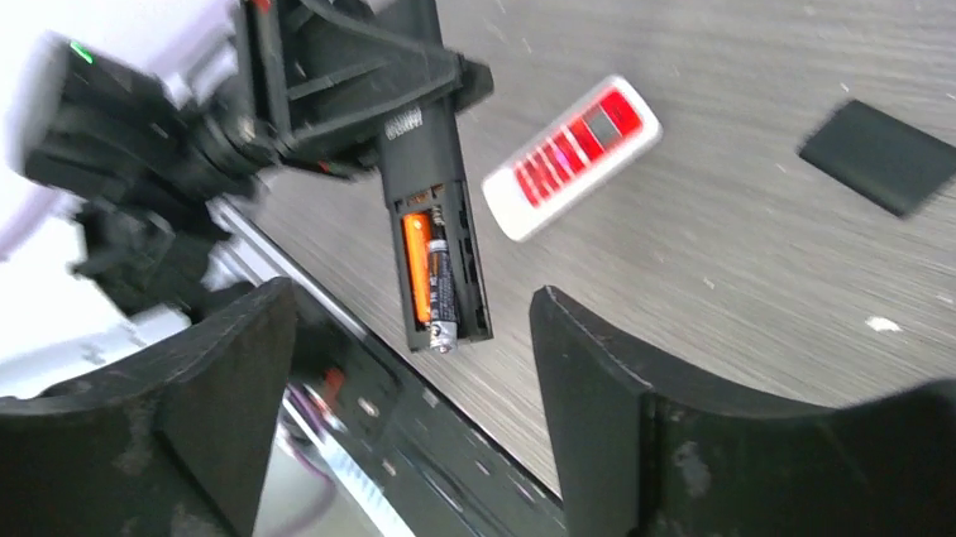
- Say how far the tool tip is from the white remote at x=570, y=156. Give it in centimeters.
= 27.6
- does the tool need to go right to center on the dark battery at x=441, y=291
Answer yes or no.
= Yes
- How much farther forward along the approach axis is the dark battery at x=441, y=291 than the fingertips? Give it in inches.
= 1.3
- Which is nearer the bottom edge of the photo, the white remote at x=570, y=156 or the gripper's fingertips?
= The gripper's fingertips
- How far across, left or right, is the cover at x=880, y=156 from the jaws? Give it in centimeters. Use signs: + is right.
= 24.1
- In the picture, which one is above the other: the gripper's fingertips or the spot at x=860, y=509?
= The gripper's fingertips
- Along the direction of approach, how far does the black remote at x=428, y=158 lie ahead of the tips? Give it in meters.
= 0.079
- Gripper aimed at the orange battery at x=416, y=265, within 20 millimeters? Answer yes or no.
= No
